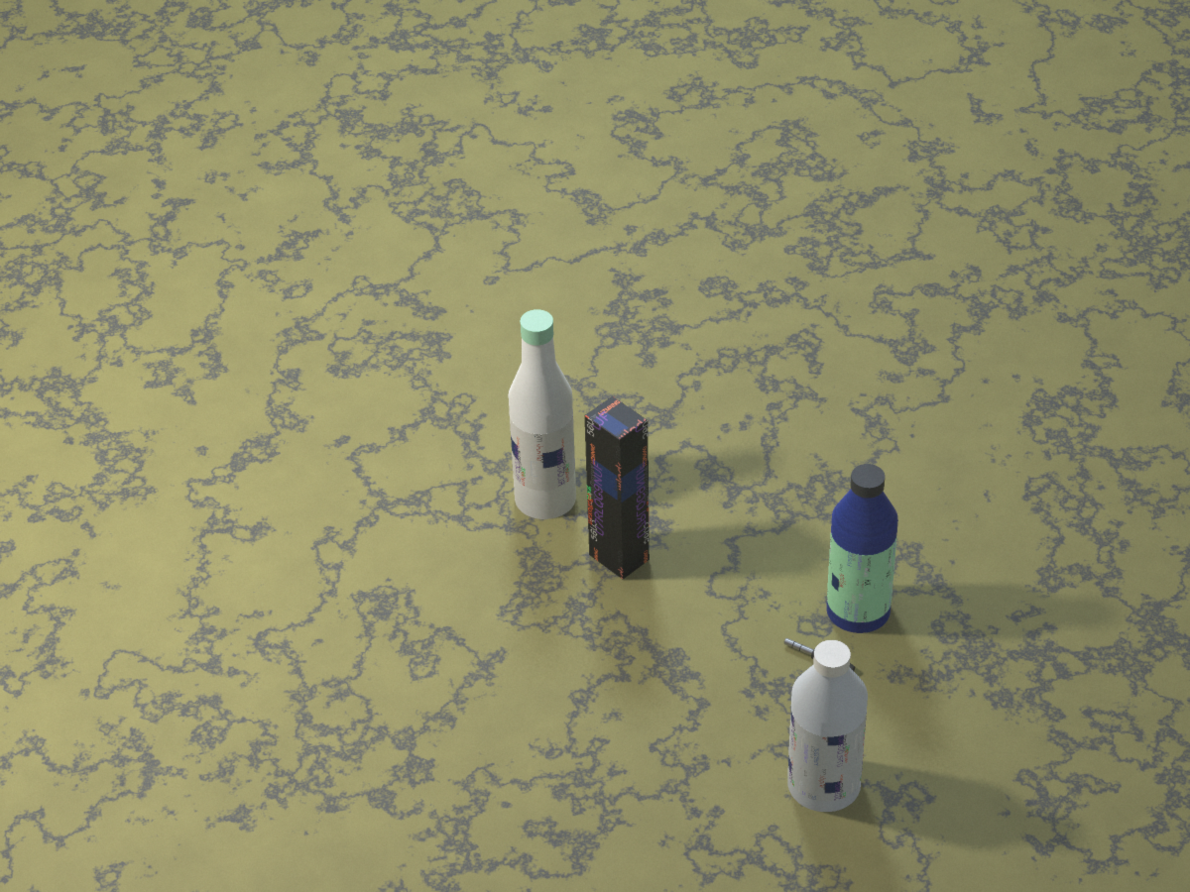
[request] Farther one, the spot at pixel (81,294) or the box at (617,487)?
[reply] The spot at pixel (81,294).
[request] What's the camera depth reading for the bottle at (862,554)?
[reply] 7.8 feet.
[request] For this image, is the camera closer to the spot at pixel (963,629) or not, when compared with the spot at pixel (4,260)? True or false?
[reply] True.
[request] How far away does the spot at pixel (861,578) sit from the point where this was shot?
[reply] 7.9 feet.
